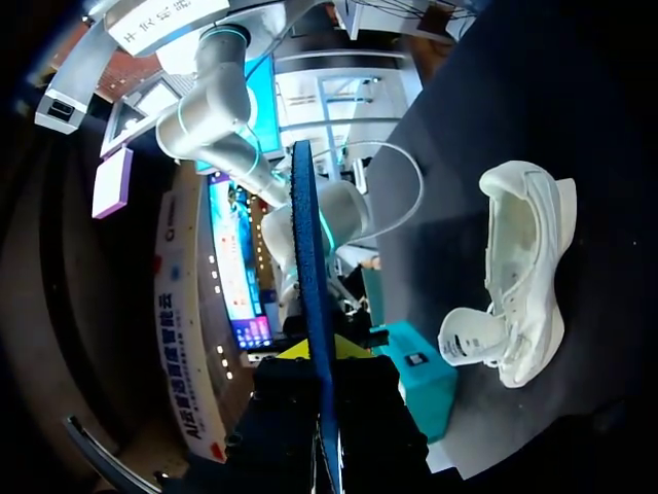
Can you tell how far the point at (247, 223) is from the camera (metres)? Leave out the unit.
6.45
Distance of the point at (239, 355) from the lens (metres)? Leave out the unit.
6.70
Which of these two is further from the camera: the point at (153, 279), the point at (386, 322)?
point at (153, 279)
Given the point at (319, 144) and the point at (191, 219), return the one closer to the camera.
point at (319, 144)
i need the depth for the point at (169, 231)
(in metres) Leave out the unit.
4.82
